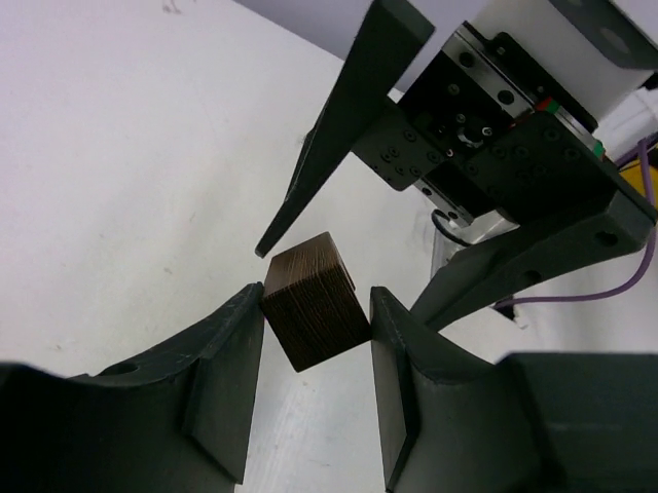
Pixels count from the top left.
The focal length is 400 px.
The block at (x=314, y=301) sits 14.7cm from the camera.
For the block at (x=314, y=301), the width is 3.4cm.
